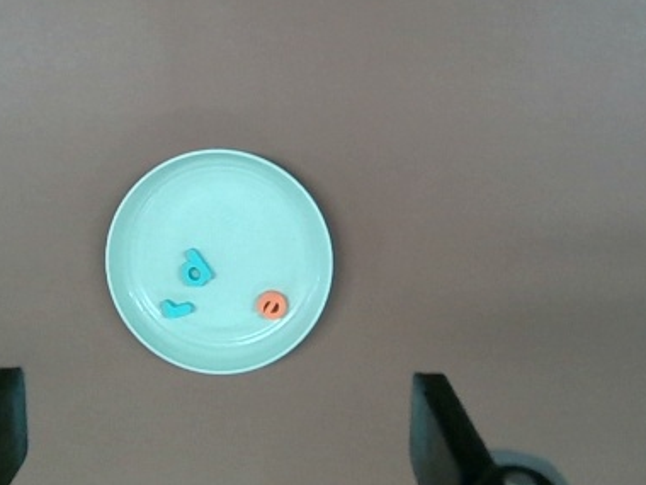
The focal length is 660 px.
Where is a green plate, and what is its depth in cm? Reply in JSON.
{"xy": [226, 213], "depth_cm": 58.8}
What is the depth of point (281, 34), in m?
0.58
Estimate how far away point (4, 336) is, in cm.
61.7
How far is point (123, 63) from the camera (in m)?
0.59
